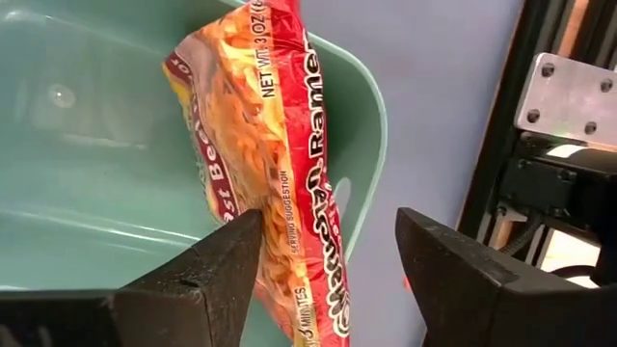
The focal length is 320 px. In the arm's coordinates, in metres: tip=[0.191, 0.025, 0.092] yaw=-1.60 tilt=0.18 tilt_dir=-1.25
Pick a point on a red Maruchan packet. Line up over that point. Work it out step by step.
Red Maruchan packet: at (243, 70)
Spot straight below the gripper: (333, 225)
Gap right in the image ~ -0.028 m
Gap up in the image ~ 0.050 m
Image right, in the arm's axes = (cos(yaw), sin(yaw)) = (cos(-1.60), sin(-1.60)) = (-0.029, -1.000)
Image up, in the arm's axes = (-sin(yaw), cos(yaw)) = (1.000, -0.029)
Move = gap right * image right + gap up * image up = -0.028 * (-0.029, -1.000) + 0.050 * (1.000, -0.029) = (0.051, 0.027) m
New position = tip + move = (0.191, 0.025) + (0.051, 0.027) = (0.242, 0.052) m
Distance to move = sqrt(0.051**2 + 0.027**2) = 0.058 m
Already lined up (within 0.02 m)? 0.058 >= 0.02, so no
